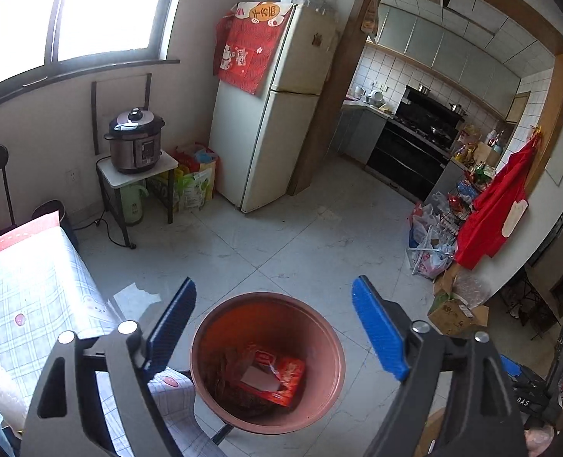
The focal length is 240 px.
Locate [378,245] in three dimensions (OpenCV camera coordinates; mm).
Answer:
(791, 145, 1812)

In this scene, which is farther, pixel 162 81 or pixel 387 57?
pixel 387 57

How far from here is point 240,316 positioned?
40.9 centimetres

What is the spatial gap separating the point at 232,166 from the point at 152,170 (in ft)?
1.88

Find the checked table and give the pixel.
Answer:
(25,291)

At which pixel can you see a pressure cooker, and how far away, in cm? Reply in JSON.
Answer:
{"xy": [136, 141], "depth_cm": 83.1}

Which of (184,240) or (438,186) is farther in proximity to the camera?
(438,186)

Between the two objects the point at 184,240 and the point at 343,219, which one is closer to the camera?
the point at 184,240

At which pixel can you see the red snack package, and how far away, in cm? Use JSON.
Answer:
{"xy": [274, 375], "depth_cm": 42.9}

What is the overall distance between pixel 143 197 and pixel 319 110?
1303 mm

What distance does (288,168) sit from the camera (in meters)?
1.65

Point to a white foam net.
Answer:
(2, 391)

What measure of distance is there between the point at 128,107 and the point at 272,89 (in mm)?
810

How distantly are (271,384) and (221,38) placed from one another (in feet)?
5.28

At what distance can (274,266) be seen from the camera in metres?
1.37

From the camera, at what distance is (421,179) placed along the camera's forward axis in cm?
246.6

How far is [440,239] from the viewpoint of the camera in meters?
1.65

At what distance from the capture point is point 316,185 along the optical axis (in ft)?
7.23

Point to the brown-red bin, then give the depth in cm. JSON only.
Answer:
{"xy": [270, 310], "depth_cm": 43.0}

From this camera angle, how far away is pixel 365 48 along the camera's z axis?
8.111 ft

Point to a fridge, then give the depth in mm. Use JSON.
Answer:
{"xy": [267, 126], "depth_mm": 1188}

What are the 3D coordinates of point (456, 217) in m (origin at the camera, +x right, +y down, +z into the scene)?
(1.745, -0.091, 1.894)

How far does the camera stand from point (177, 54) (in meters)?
1.00
